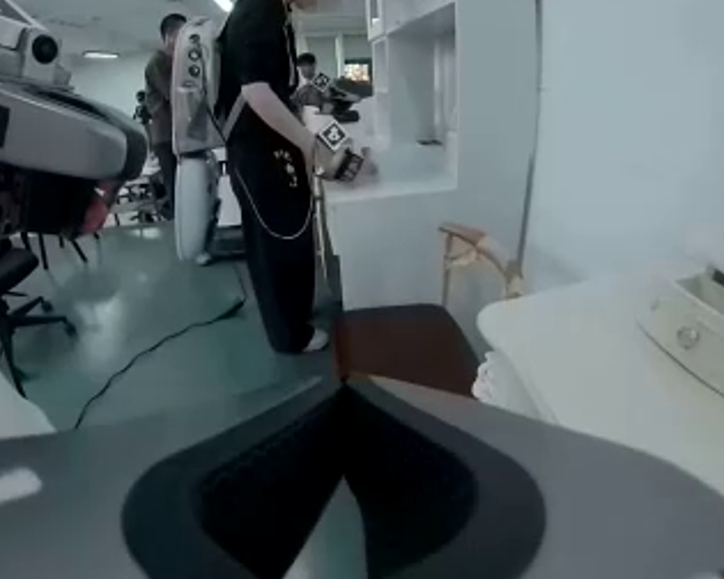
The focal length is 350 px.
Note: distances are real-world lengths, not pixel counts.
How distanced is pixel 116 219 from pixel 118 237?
57.3 centimetres

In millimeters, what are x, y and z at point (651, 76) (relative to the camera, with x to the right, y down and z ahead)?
(605, -399, 507)

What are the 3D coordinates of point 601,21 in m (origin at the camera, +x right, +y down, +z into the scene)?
(0.571, -0.585, 0.562)

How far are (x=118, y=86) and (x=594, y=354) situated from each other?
18.256ft

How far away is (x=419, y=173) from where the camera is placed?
1.087 m

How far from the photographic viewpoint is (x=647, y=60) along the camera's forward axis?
1.646 feet

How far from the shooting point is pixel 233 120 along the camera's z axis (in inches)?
40.76

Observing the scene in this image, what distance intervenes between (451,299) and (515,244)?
0.291 metres

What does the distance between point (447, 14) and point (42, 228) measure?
1.172 m

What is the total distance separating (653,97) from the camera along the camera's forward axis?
1.709 ft

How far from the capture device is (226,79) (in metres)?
0.988

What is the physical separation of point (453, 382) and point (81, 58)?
5.742 metres

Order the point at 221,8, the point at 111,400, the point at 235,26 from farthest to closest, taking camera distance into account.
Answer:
1. the point at 221,8
2. the point at 111,400
3. the point at 235,26

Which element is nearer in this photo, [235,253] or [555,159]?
[555,159]

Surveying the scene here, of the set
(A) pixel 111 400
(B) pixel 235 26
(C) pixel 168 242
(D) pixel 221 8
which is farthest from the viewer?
(D) pixel 221 8

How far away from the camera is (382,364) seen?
92.2 cm

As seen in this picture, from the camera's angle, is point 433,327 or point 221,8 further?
point 221,8

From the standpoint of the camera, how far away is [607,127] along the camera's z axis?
26.15 inches

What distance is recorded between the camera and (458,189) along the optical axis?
3.144 feet

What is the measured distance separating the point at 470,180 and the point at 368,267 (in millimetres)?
394

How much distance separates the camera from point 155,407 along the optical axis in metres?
1.278

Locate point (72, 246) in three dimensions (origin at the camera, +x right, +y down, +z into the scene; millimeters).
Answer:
(-2511, -262, 2473)

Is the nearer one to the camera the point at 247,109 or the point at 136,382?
the point at 247,109
